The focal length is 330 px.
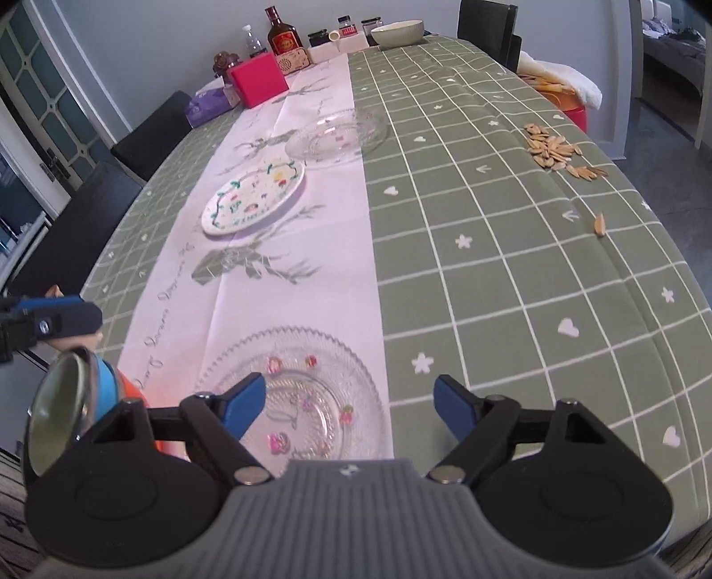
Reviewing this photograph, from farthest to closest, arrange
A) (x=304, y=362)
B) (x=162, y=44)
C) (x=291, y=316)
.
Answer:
(x=162, y=44)
(x=291, y=316)
(x=304, y=362)

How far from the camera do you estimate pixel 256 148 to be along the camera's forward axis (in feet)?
1.694

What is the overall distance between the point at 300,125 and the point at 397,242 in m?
0.368

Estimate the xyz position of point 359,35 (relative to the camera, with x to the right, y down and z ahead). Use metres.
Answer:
(0.028, -0.816, 0.793)

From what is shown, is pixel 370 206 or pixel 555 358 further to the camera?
pixel 370 206

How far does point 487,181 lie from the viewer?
0.939ft

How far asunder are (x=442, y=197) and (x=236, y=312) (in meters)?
0.213

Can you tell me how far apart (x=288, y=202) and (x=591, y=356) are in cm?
33.1

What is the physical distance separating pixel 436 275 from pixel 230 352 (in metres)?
0.175

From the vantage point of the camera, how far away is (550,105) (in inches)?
13.64

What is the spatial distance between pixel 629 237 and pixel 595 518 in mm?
263

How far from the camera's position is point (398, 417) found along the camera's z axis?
18.9 centimetres

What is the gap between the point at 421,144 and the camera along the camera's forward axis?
360mm

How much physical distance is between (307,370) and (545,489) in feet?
0.632

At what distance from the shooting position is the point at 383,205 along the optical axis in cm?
30.9

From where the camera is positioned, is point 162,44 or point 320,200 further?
point 162,44

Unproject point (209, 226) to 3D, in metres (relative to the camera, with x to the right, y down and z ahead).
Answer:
(-0.174, -0.091, 0.381)

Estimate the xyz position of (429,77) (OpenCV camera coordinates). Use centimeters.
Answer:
(14.5, -40.7, 50.3)

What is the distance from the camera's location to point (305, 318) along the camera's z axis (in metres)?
0.256

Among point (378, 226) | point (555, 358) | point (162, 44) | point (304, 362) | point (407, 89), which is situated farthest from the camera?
point (162, 44)

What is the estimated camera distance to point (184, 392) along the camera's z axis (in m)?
0.250

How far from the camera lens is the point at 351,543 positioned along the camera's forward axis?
40 mm

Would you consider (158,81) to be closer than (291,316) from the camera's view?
No
